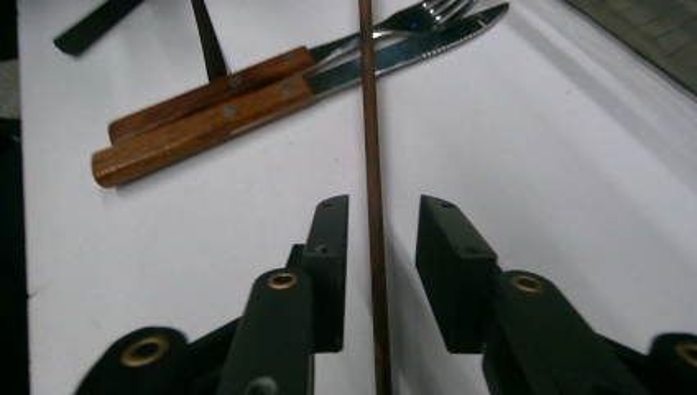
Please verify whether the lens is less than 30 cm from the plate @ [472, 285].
I don't see a plate.
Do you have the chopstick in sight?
Yes.
